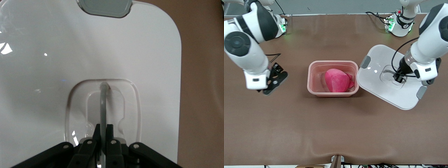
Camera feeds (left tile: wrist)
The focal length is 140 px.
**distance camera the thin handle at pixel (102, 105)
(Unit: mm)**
151 millimetres

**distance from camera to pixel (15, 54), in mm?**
146 millimetres

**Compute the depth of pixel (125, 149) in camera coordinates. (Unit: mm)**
114 millimetres

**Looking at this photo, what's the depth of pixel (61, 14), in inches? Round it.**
6 inches

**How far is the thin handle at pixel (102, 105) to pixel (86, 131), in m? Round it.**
0.05 metres

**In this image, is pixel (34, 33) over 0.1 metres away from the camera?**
yes

